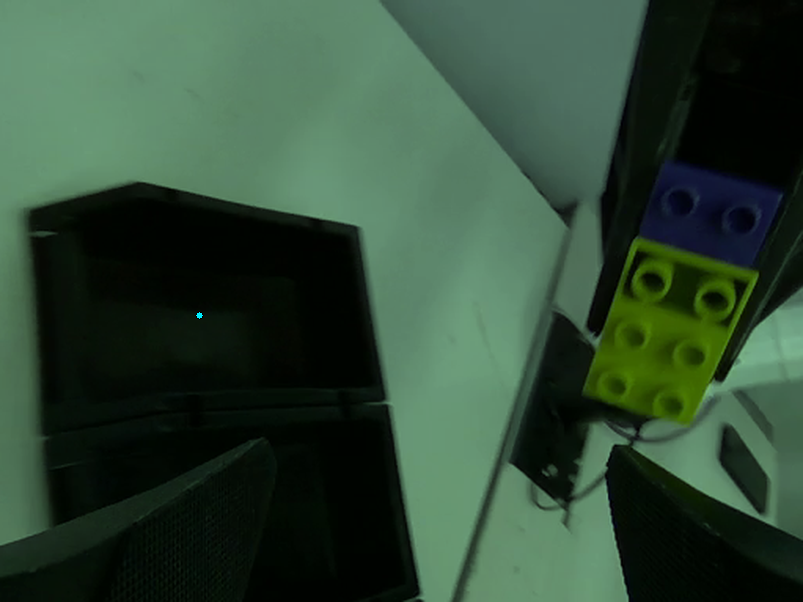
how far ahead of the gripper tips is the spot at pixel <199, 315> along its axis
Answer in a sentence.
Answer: The remaining forward travel before the fingers are even with the spot at pixel <199, 315> is 20.1 cm.
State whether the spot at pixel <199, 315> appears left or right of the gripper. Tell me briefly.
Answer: The spot at pixel <199, 315> lies to the gripper's left.
